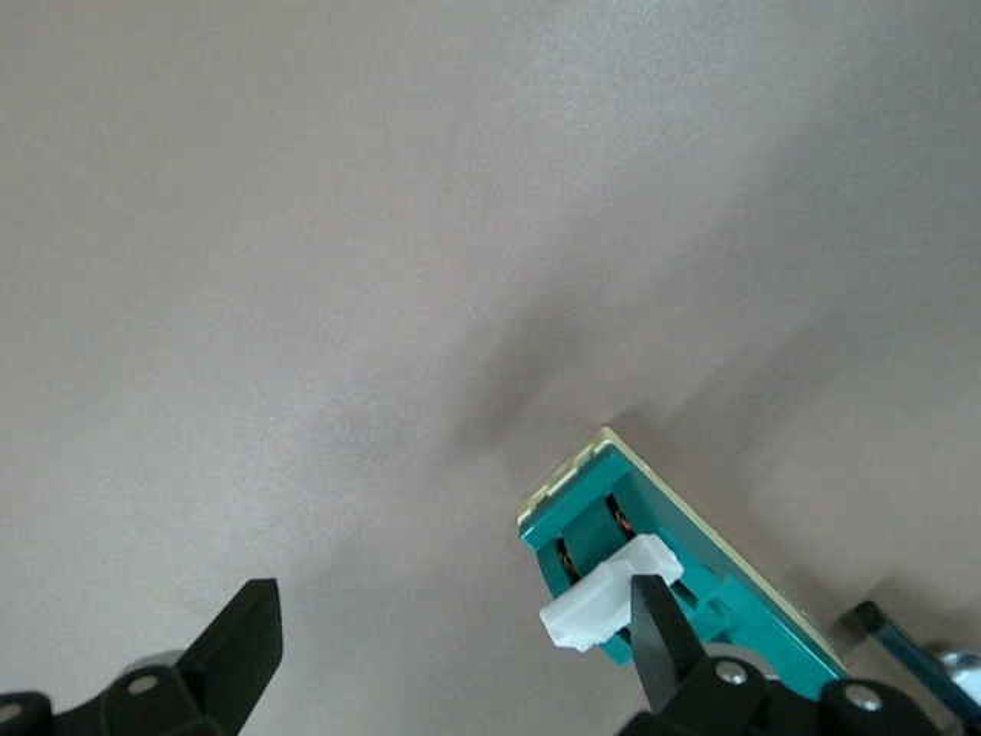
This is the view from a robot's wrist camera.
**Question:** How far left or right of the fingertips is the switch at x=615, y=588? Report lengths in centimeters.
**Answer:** 4.4 cm right.

